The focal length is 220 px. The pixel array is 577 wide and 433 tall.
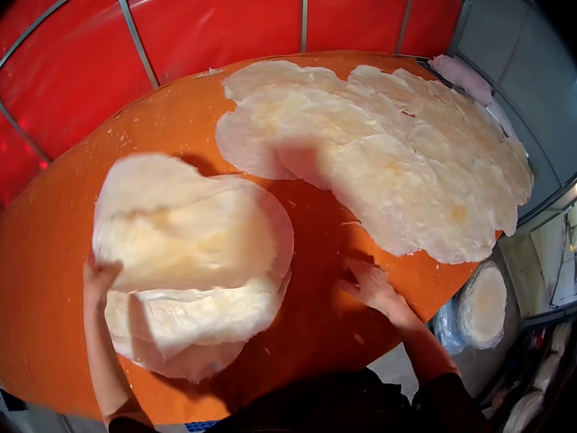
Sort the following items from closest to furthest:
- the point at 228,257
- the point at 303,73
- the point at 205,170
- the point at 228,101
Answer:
the point at 228,257
the point at 205,170
the point at 228,101
the point at 303,73

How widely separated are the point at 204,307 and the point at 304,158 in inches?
18.28

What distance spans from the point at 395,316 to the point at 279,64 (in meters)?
1.03

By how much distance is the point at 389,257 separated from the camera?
0.51 meters

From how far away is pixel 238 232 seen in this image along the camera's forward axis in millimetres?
443

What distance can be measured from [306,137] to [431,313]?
2.031 ft

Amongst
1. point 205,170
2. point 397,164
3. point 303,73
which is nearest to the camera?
point 205,170

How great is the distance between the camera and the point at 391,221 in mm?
553

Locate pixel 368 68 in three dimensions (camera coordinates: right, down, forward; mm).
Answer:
(435, -769, 918)

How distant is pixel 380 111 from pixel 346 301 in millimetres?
693

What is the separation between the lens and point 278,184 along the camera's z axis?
22.73 inches

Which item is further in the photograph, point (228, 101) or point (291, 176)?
point (228, 101)

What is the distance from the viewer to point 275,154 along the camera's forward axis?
0.61 metres

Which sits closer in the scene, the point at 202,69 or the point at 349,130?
the point at 349,130

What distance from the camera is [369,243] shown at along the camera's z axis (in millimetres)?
521

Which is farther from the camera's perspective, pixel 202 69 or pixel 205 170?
pixel 202 69

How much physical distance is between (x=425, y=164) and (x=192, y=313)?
32.00 inches

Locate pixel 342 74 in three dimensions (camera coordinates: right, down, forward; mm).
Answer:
(273, -685, 889)

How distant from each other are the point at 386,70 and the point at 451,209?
36.08 inches

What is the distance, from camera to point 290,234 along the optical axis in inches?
19.65

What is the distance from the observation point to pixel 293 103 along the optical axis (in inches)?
27.35

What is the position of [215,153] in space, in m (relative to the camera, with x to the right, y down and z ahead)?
(-0.209, -0.183, 0.603)

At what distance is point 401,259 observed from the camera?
1.657 feet
